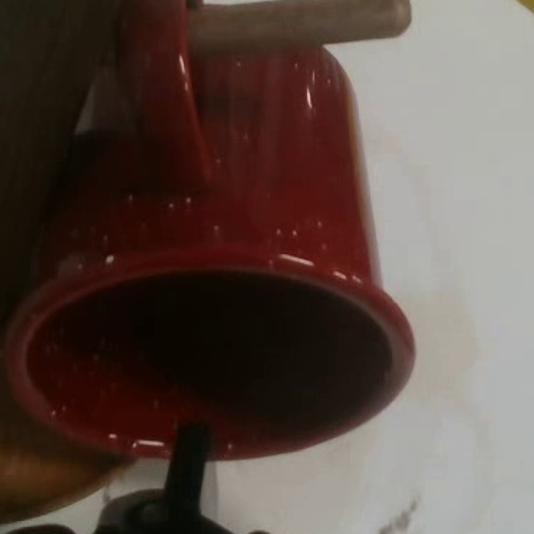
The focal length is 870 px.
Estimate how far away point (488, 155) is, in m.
0.419
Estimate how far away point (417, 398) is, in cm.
33.7
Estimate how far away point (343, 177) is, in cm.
20.6
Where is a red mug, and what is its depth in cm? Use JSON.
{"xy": [210, 294], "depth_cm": 27.1}
